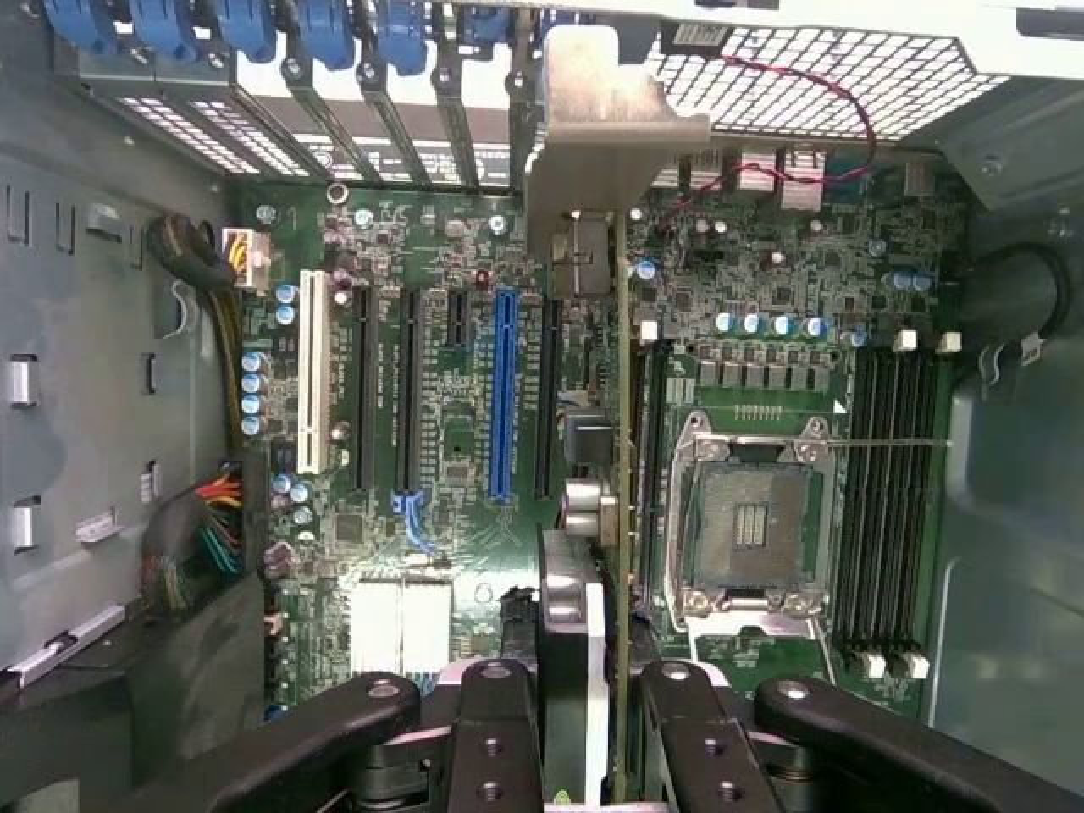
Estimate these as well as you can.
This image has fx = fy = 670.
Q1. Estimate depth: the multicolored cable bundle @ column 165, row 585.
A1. Approximately 22.9 cm.

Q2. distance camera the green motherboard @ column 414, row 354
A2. Approximately 29.4 cm.

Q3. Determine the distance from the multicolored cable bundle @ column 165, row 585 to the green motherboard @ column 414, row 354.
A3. Approximately 13.1 cm.

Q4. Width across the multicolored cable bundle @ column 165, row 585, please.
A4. Approximately 1.5 cm.

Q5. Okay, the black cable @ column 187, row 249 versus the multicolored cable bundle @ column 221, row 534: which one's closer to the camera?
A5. The black cable.

